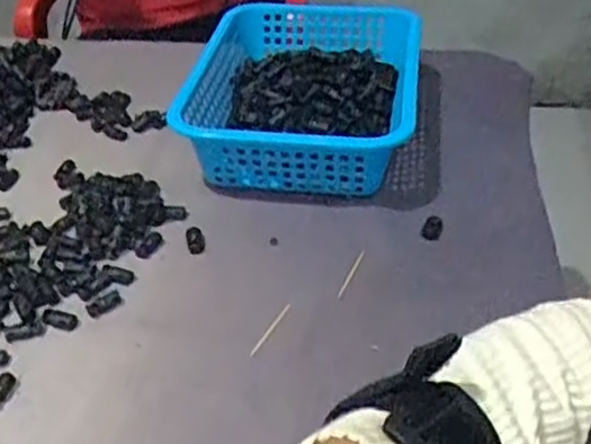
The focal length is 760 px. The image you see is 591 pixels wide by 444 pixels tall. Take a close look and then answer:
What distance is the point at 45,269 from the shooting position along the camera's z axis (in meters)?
0.624

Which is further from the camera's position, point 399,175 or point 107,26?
point 107,26

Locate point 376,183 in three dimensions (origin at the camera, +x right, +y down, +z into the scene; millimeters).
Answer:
(73, -35, 684)

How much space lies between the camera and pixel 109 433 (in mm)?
500

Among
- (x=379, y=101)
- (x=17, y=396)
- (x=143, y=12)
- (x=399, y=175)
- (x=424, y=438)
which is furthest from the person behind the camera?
(x=143, y=12)

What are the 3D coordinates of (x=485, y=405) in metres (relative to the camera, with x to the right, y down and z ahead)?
(0.065, 0.063, 0.262)

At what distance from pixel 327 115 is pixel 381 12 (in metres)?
0.164

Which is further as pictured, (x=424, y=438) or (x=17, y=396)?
(x=17, y=396)

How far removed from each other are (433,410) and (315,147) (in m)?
0.430

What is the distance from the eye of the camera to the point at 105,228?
2.158ft

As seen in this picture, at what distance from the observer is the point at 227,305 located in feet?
1.960

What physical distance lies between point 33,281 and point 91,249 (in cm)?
5.5

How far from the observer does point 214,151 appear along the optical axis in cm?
68.7

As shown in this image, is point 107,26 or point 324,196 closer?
point 324,196

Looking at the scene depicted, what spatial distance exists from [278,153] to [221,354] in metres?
0.197

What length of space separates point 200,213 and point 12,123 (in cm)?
27.5

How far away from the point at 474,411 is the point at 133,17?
3.307 feet

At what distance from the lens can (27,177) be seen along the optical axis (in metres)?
0.732

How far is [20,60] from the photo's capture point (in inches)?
35.54

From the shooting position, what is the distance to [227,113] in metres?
0.788

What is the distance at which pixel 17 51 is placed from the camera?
91.3cm

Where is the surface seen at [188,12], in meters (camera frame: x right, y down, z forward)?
(-0.150, -0.293, 1.054)

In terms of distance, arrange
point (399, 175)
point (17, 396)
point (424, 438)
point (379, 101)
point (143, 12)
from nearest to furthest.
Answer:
1. point (424, 438)
2. point (17, 396)
3. point (399, 175)
4. point (379, 101)
5. point (143, 12)
